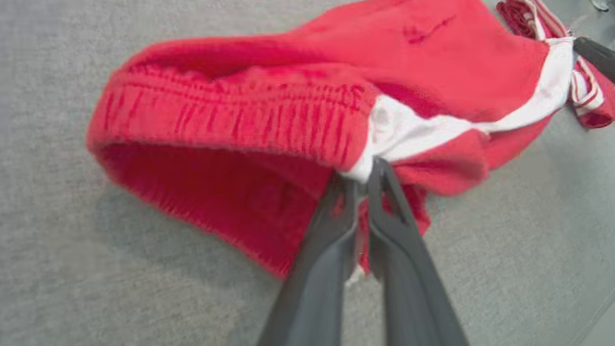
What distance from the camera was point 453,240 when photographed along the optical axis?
0.212 metres

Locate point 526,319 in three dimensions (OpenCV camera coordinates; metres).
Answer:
(0.138, 0.092, 0.220)

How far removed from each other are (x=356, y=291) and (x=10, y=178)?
14.1 centimetres

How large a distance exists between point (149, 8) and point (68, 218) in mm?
115

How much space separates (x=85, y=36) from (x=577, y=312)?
0.347 meters

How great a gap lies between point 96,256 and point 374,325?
0.384ft

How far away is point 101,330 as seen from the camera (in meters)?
0.130

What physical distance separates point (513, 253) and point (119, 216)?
227 millimetres

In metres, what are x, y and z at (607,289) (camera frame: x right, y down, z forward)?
(0.247, 0.097, 0.278)

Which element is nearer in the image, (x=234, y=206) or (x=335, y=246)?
(x=335, y=246)

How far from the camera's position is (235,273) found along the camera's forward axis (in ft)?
0.509

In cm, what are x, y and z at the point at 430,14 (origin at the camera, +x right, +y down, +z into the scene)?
(6.7, -8.6, 18.8)

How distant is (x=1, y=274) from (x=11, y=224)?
0.016 meters

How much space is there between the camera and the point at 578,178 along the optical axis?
12.38 inches

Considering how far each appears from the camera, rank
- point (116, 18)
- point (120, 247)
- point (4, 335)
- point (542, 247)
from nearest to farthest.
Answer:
point (4, 335)
point (120, 247)
point (116, 18)
point (542, 247)

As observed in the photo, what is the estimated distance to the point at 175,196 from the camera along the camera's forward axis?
0.144 metres

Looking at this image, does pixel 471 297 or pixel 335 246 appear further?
pixel 471 297

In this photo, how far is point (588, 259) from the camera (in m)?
0.278

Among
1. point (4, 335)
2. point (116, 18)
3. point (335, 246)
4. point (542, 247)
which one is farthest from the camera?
point (542, 247)

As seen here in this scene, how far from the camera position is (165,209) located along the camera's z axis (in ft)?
0.475

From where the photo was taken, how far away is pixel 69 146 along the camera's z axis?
14.9cm

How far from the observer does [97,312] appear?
13.2cm

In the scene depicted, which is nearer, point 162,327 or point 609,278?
point 162,327
